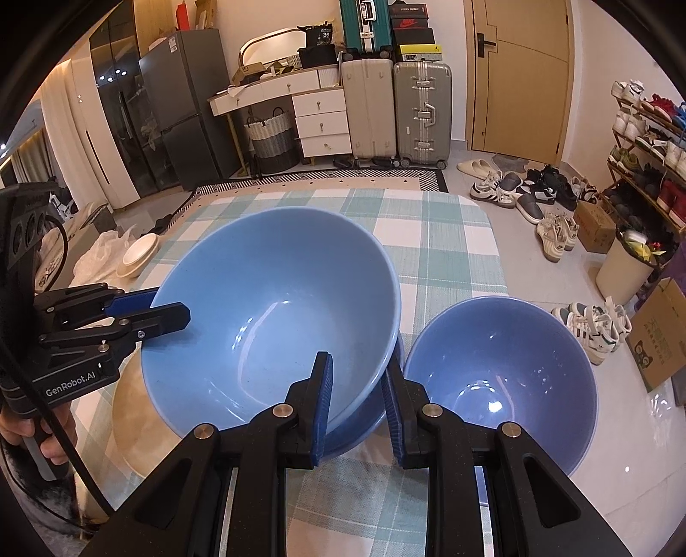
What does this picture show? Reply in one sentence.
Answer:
Grippers are working with blue bowls on a checked tablecloth, in a room with suitcases, a fridge, a door and many shoes.
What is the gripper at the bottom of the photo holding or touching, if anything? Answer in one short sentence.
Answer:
It has the rim of a light-blue bowl between its jaws.
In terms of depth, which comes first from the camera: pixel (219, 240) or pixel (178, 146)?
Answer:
Pixel (219, 240) is the nearer one.
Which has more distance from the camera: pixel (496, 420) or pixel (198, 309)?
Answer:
It's pixel (496, 420).
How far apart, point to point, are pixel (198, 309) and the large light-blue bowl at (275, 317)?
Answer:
Straight line: 6.6 centimeters.
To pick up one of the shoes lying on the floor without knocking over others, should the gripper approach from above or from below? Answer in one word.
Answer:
Above
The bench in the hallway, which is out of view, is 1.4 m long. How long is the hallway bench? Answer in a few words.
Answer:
1.4 m long
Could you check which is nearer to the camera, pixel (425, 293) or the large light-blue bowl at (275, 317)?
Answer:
The large light-blue bowl at (275, 317).
